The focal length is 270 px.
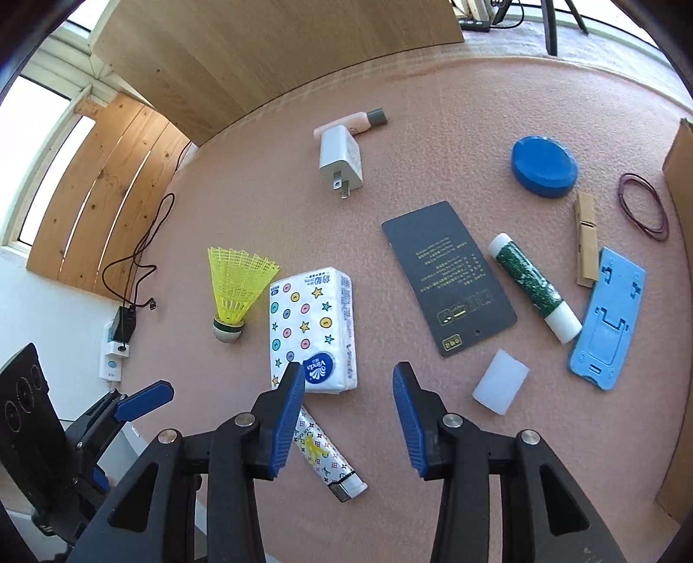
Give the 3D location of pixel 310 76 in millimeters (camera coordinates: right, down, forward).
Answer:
(-57, -340, 297)

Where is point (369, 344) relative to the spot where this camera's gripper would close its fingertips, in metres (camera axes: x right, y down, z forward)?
(0.013, -0.009, 0.037)

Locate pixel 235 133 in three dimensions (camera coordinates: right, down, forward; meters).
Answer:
(-0.196, -0.293, 0.370)

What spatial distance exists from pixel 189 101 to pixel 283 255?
0.432 m

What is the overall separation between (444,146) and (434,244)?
0.287 feet

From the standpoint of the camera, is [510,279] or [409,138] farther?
[409,138]

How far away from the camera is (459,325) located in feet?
0.464

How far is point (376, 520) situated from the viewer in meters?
0.130

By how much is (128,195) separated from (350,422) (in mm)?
613

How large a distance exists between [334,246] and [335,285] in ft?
0.165

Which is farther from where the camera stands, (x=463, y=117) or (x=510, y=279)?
(x=463, y=117)

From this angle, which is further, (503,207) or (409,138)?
(409,138)

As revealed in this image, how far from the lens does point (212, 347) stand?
9.50 inches

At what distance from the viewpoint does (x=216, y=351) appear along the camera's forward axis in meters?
0.237

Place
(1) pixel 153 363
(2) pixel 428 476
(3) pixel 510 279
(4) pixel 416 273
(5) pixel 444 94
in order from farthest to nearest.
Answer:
(1) pixel 153 363
(5) pixel 444 94
(4) pixel 416 273
(3) pixel 510 279
(2) pixel 428 476

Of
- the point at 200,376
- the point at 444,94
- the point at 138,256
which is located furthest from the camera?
the point at 138,256

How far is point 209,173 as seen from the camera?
1.197 feet

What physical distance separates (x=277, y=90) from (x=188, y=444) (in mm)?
472

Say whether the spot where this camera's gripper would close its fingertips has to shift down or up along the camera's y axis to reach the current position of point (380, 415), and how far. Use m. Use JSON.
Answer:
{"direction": "down", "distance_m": 0.033}

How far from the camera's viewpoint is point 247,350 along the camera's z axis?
8.48 inches

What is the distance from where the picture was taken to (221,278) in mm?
188

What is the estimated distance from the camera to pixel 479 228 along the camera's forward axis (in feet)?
0.487

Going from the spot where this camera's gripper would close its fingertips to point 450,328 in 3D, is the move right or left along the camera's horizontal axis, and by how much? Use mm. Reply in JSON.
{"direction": "right", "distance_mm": 57}

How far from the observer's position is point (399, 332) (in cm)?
15.8

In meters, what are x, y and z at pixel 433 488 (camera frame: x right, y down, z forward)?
(0.050, 0.110, 0.123)

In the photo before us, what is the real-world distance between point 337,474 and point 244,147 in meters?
0.412

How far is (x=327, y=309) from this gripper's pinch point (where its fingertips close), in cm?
4.3
